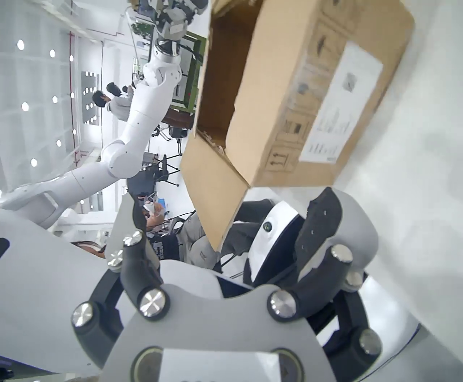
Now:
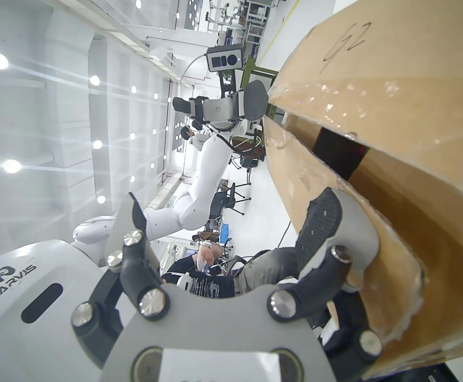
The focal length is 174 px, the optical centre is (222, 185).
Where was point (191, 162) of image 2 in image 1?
[111, 134]
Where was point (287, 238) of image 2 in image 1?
hidden
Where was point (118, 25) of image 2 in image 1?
out of view
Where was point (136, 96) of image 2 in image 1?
[25, 53]
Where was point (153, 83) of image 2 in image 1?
[47, 37]
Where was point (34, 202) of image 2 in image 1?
out of view
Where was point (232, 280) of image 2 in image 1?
[175, 236]
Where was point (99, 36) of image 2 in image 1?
out of view
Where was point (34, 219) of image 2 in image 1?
out of view
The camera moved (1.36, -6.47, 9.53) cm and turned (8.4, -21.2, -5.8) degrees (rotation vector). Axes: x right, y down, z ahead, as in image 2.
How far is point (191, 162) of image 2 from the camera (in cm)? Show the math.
Same point in image 1: (111, 134)
Lens distortion: small
Without the rotation = (111, 134) rotated by (-8.4, 21.2, 5.8) degrees = (192, 160)
Shift in y = 160 - 162 = -2 px, too small to triangulate
Depth by eye ≈ 685.7 cm
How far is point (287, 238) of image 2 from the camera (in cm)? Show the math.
Same point in image 1: hidden, so can't triangulate
Depth by eye ≈ 173.9 cm
